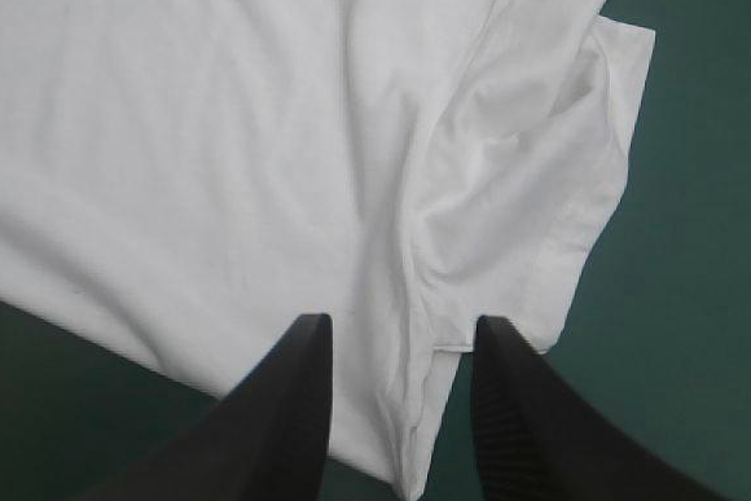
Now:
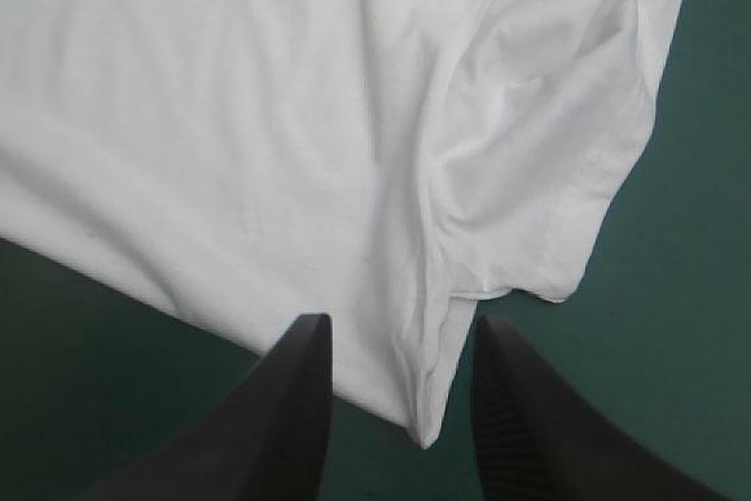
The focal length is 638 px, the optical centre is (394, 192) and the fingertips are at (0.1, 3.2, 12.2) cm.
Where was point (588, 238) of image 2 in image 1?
[567, 289]
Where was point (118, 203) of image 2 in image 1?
[104, 260]
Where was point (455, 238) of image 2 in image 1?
[437, 292]
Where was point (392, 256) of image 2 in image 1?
[376, 310]
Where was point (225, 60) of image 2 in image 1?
[212, 119]
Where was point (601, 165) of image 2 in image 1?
[578, 218]
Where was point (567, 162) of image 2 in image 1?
[545, 215]
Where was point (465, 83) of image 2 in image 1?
[445, 140]
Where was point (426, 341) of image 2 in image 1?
[410, 395]
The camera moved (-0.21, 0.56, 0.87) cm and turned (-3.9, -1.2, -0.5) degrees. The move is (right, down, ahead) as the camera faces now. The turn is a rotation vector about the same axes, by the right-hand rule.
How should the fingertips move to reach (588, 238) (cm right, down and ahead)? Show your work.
In image 1: (567, 289)
Lens distortion: small
Without the rotation = (567, 289) rotated by (3.9, 1.2, 0.5) degrees = (579, 247)
Shift in x = 579 - 588 = -9 px, too small to triangulate
Depth by eye ≈ 30.8 cm
Right of the camera = (x - centre x) * depth / focal length = (588 - 394) * 30.8 / 638 = 9.4 cm
Down from the camera = (y - centre y) * depth / focal length = (238 - 192) * 30.8 / 638 = 2.2 cm
From the fingertips = (right, down, depth) - fingertips = (9.4, 2.2, 30.8) - (0.1, 3.2, 12.2) = (9.3, -1.0, 18.6) cm
Between the fingers? no
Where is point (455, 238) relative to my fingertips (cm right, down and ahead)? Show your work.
In image 1: (437, 292)
Lens distortion: small
Without the rotation = (437, 292) rotated by (3.9, 1.2, 0.5) degrees = (449, 248)
Shift in y = 248 - 238 = 10 px
Pixels from centre = 248 - 192 = 56 px
Depth = (focal length * move down - pixels from centre * move ahead) / shift = (638 * 0.56 - 56 * 0.87) / 10 = (357.28 - 48.72) / 10 = 308.56 / 10 = 30.9 cm
Right of the camera = (x - centre x) * depth / focal length = (455 - 394) * 30.9 / 638 = 3.0 cm
Down from the camera = (y - centre y) * depth / focal length = (238 - 192) * 30.9 / 638 = 2.2 cm
From the fingertips = (right, down, depth) - fingertips = (3.0, 2.2, 30.9) - (0.1, 3.2, 12.2) = (2.9, -1.0, 18.7) cm
Between the fingers? no
